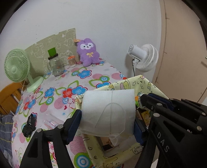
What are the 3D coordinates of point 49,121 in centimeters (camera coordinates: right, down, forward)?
(-20.3, 11.4, 22.4)

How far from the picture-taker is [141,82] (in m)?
0.214

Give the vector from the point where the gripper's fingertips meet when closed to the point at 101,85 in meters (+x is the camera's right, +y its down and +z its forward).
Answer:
(-0.014, -0.056, 0.213)

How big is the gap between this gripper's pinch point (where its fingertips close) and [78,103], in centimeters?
6.1

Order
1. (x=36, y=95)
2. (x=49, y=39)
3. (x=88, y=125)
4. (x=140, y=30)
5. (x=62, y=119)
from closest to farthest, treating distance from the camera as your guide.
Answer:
(x=88, y=125)
(x=62, y=119)
(x=36, y=95)
(x=49, y=39)
(x=140, y=30)

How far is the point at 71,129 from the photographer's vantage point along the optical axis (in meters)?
0.071

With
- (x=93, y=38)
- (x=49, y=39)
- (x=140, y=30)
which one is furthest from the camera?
(x=140, y=30)

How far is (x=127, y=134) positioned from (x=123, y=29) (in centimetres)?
77.5

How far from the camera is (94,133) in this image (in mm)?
97

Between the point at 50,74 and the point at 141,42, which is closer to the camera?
the point at 50,74

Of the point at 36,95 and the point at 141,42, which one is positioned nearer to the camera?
the point at 36,95

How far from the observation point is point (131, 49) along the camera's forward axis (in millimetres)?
566

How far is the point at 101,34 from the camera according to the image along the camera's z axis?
52.4 centimetres

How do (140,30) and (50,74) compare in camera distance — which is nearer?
(50,74)

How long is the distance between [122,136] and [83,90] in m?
0.273

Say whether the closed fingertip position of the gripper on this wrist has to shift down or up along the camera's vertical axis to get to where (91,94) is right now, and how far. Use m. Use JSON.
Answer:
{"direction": "up", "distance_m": 0.028}

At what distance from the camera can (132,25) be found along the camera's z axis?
0.537 m

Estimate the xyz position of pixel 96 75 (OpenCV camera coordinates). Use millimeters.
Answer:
(-41, -79, 408)

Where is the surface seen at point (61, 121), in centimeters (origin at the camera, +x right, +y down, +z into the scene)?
(-14.3, 10.5, 22.6)

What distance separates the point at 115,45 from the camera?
63.2cm

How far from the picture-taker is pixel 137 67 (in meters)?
0.664

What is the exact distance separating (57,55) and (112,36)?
461mm

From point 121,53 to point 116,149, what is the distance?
0.764m

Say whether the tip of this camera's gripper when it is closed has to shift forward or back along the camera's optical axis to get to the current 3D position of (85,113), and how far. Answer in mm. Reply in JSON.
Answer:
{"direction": "back", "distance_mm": 28}

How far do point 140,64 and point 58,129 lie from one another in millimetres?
729

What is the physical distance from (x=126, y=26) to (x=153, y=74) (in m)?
0.893

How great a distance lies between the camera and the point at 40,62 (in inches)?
17.54
